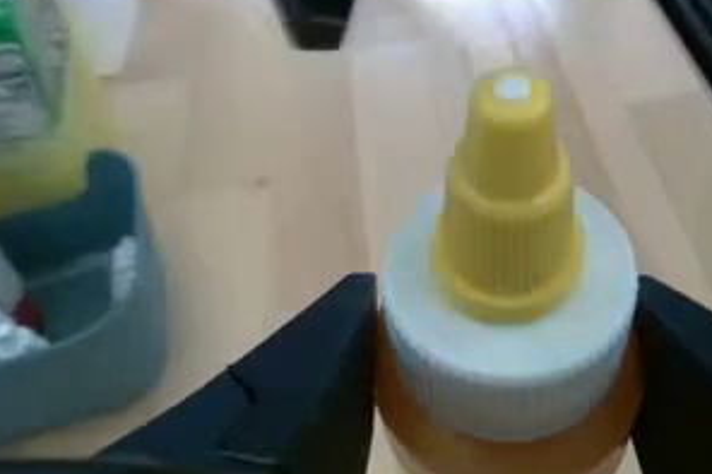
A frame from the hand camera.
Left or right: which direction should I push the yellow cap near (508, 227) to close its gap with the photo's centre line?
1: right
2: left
2
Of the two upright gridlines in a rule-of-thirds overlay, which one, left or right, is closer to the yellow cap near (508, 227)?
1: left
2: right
2
